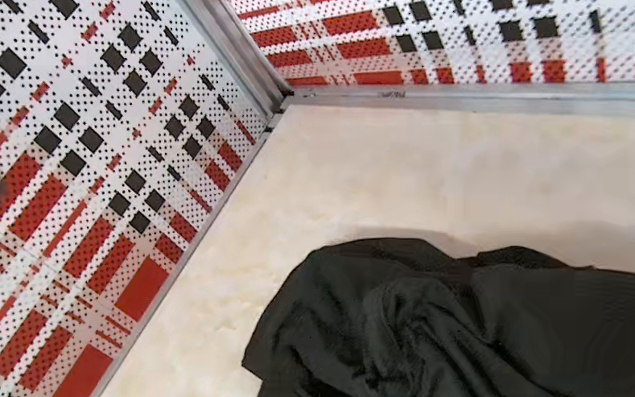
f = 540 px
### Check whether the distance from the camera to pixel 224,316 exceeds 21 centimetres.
yes

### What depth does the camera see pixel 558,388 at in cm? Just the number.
24.8

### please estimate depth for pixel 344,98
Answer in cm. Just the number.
63.6

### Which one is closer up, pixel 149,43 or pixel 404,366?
pixel 404,366

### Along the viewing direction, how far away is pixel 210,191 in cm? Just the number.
71.5

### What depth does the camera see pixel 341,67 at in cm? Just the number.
65.6

